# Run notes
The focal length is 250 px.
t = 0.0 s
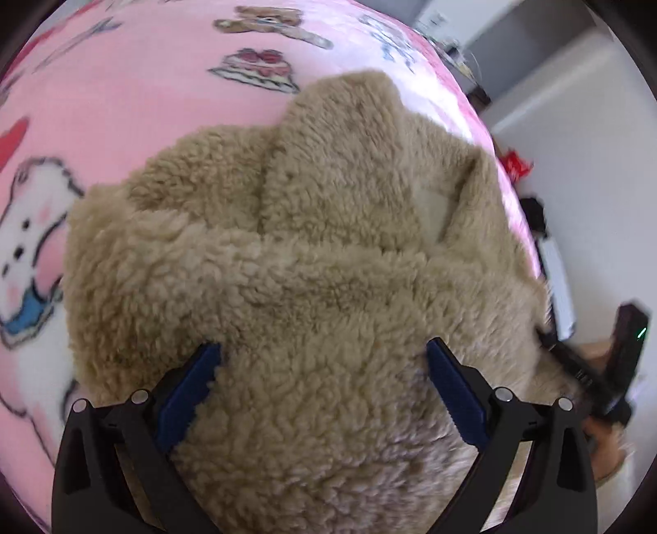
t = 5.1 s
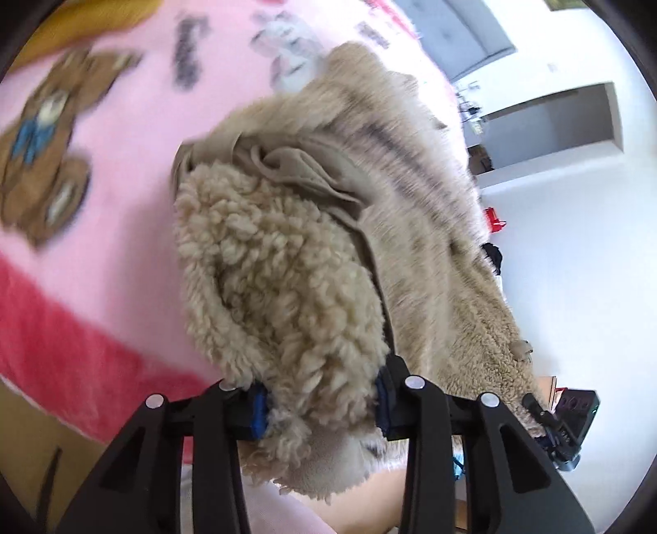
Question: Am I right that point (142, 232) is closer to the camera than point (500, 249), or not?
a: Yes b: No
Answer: a

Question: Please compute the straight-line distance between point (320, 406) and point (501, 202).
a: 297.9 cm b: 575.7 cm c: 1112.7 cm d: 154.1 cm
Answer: a

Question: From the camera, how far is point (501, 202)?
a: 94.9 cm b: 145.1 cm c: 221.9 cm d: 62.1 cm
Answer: c

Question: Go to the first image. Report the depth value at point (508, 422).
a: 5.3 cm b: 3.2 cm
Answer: a

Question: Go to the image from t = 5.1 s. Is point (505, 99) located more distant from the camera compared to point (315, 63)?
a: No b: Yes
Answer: b

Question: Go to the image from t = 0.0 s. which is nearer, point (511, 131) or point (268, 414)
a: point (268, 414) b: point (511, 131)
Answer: a

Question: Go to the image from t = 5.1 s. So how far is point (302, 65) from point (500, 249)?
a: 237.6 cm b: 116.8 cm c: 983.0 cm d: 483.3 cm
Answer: a

